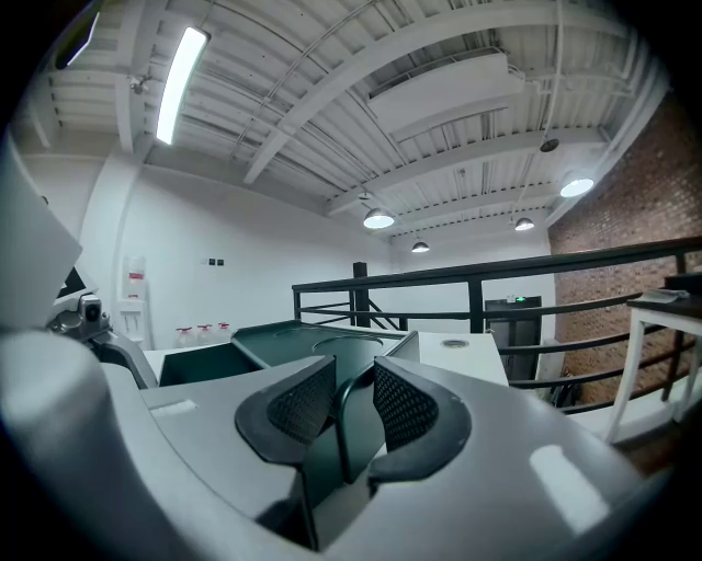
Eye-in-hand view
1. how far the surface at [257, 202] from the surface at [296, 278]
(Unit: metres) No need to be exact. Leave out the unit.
1.5
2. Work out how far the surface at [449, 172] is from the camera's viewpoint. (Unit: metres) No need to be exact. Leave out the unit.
2.5
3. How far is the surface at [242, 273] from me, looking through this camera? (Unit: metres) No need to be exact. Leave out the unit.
2.2
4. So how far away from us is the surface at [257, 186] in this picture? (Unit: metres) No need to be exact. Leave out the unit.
2.4
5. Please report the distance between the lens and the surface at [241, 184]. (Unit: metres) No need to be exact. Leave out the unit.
2.1
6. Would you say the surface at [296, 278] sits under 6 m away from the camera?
yes
